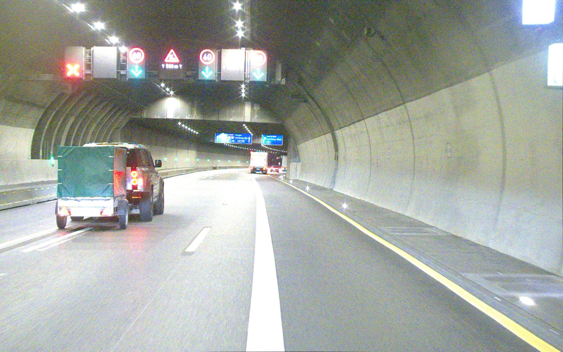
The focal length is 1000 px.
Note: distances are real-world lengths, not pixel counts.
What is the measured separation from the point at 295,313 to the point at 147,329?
1640mm

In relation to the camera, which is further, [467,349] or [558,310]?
[558,310]

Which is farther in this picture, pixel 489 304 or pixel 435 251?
pixel 435 251

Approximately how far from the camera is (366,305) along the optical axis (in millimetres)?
10370

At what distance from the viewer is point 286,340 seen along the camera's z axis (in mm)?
8513

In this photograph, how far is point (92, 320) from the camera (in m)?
9.38

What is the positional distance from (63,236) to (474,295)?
10.8m

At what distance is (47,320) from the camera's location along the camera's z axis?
9.20 m

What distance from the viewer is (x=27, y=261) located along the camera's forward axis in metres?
14.4

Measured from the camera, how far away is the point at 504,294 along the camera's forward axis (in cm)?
1066

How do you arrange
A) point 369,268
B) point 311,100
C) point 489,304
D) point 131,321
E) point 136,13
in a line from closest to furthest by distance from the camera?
point 131,321 → point 489,304 → point 369,268 → point 136,13 → point 311,100

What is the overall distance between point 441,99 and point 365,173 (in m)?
18.4

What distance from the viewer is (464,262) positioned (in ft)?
46.3

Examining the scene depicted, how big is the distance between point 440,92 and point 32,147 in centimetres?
3678

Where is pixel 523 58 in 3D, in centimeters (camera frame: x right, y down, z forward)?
(369, -172, 1523)

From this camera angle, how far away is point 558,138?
46.8ft

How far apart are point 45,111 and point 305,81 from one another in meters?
14.6

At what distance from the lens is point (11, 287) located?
11647 millimetres

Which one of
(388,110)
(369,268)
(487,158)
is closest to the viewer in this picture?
(369,268)

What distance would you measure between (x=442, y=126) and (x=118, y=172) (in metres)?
7.83

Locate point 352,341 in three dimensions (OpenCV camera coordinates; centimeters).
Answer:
(60, 139, 831)

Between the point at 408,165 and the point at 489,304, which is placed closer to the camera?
the point at 489,304

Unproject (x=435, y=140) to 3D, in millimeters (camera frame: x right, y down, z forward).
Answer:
(3843, -774, 24716)
